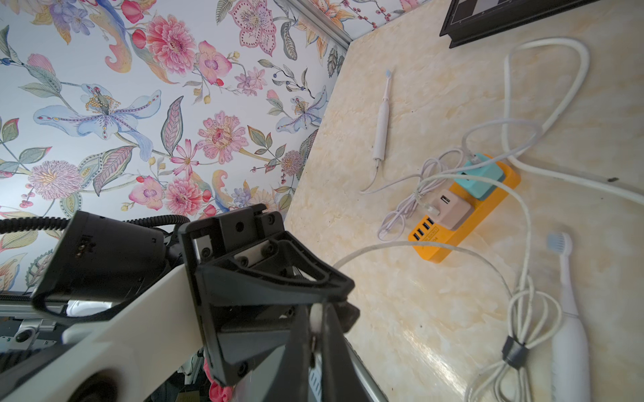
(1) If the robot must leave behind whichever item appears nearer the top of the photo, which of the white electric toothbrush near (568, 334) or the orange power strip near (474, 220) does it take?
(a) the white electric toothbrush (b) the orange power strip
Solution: (a) the white electric toothbrush
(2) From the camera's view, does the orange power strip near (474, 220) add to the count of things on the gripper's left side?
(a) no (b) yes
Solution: (a) no
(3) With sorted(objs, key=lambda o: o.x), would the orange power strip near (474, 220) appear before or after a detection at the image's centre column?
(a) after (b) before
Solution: (a) after
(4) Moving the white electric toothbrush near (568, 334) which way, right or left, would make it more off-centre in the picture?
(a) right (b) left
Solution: (a) right
